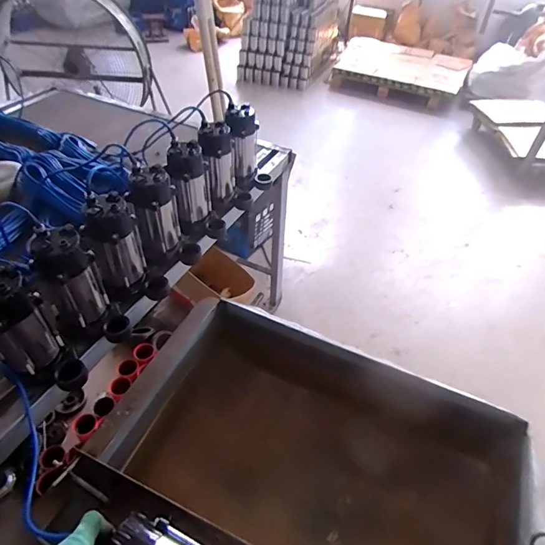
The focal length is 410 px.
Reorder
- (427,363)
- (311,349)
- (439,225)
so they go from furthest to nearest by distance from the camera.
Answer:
(439,225)
(427,363)
(311,349)

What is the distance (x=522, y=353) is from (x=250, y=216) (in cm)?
141.1

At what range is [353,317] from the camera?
2.000 metres

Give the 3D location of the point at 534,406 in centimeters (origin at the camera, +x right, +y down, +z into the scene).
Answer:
(106.5, 54.5, 168.7)

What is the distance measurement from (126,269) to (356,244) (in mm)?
1662

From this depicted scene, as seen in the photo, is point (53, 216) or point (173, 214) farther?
point (53, 216)

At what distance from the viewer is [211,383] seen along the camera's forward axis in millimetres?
964

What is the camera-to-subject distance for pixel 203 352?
3.172 feet

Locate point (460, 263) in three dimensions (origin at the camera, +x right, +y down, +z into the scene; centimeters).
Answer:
(103.3, -5.0, 227.7)

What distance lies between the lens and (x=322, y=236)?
242.5 centimetres

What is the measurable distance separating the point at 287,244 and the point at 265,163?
897mm

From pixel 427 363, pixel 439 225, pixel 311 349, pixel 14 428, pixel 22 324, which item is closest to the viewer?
pixel 14 428

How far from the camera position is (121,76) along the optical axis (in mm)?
2195

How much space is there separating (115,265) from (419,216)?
79.39 inches

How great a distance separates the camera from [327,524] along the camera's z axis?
84.8 cm

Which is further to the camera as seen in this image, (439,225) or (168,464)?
(439,225)

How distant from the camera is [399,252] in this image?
7.425 feet

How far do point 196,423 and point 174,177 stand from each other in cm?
58.8

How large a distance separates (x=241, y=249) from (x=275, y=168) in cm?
77.5

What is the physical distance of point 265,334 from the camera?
3.269 feet

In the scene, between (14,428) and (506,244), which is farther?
(506,244)

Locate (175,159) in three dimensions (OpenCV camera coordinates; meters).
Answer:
(-0.232, -0.270, 0.993)

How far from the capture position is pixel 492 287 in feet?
7.197
